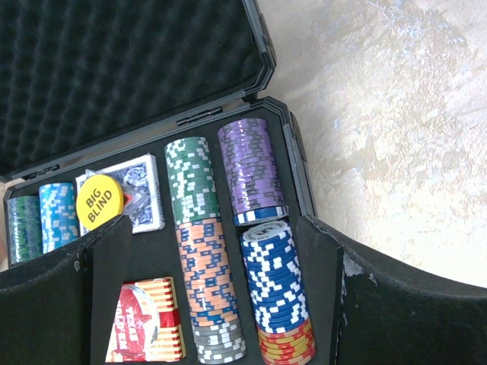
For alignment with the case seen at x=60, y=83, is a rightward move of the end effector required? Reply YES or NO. NO.
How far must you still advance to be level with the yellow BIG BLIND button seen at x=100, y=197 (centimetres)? 9.1 centimetres.
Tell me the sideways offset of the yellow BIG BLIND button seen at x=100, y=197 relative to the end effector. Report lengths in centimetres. Left by 10.0 centimetres.
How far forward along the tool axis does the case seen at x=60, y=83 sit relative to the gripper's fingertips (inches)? 7.4 inches.
